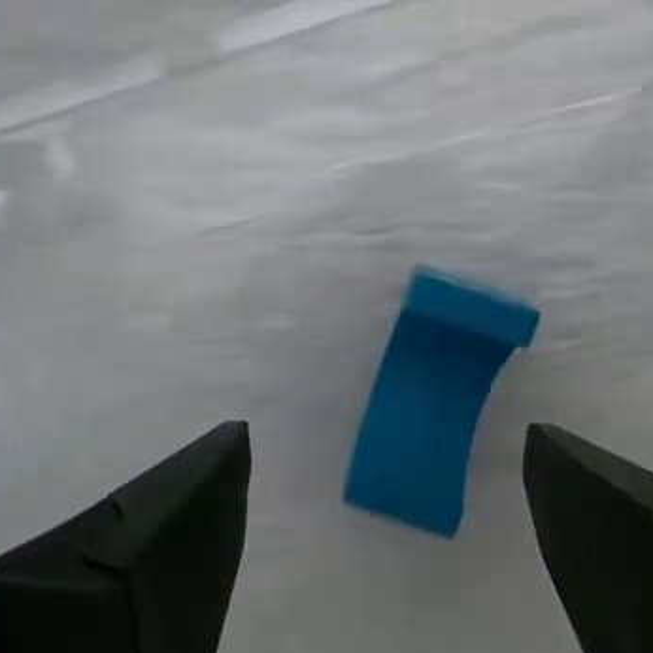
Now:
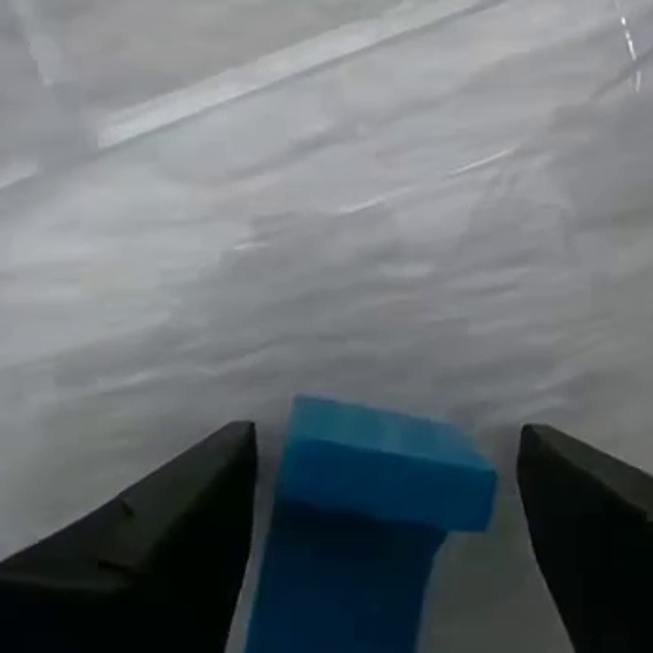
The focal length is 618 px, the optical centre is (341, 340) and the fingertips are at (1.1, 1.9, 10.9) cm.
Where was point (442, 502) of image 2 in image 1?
[503, 324]
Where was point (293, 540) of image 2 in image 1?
[405, 348]
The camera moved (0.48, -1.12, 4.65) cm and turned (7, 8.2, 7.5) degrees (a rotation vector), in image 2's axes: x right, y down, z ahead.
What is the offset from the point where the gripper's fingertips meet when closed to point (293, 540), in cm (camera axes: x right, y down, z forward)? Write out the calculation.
Match in image 1: (405, 348)
Lens distortion: small
Corrected for the turn = (405, 348) rotated by (-7, -8.2, -7.5) degrees = (322, 421)
Shift in y = 421 − 540 = -119 px
Pixels from centre = 421 − 340 = 81 px
Depth = (focal length × move down − pixels from centre × move ahead) / shift = (618 × (-1.12) − 81 × 4.65) / (-119) = (-692.16 − 376.65) / (-119) = -1068.81 / (-119) = 9.0 cm
Right of the camera = (x − centre x) × depth / focal length = (293 − 341) × 9.0 / 618 = -0.7 cm
Down from the camera = (y − centre y) × depth / focal length = (540 − 340) × 9.0 / 618 = 2.9 cm
From the fingertips = (right, down, depth) − fingertips = (-0.7, 2.9, 9.0) − (1.1, 1.9, 10.9) = (-1.8, 1.0, -1.9) cm
If I closed now, would that point be between the fingertips? yes
